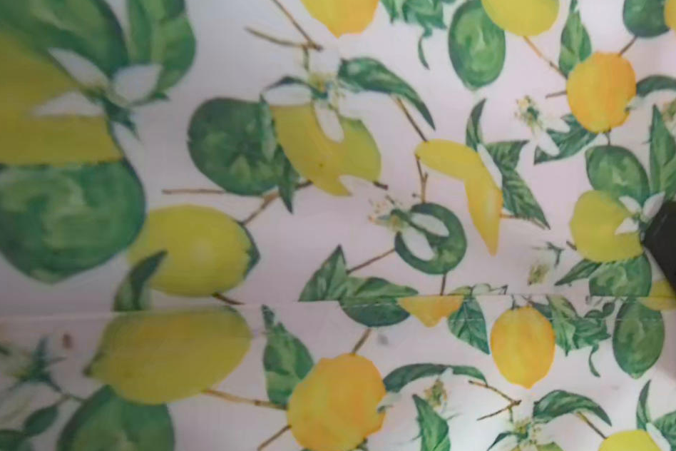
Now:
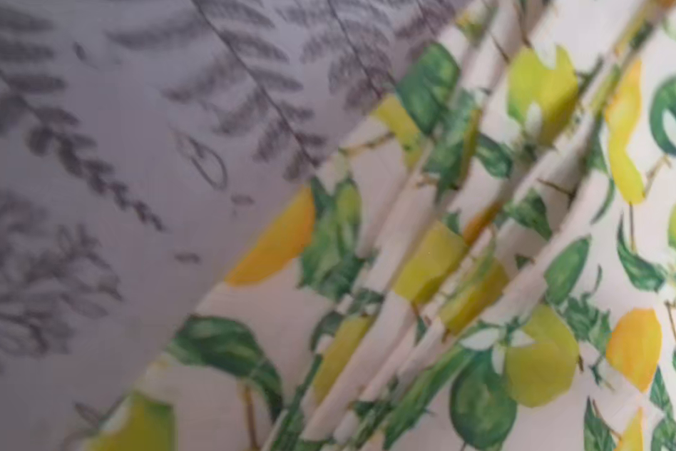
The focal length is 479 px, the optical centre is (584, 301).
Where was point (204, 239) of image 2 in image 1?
out of view
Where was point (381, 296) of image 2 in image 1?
out of view
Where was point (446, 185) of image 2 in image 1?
out of view
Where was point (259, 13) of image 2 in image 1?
out of view
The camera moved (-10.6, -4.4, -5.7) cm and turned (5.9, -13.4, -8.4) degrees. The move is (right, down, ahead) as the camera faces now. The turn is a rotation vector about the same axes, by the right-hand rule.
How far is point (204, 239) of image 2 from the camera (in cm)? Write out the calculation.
In image 1: out of view, so can't triangulate
Depth by eye ≈ 8.6 cm
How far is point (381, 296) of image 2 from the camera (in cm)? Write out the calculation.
In image 1: out of view, so can't triangulate
Depth by eye ≈ 9.7 cm
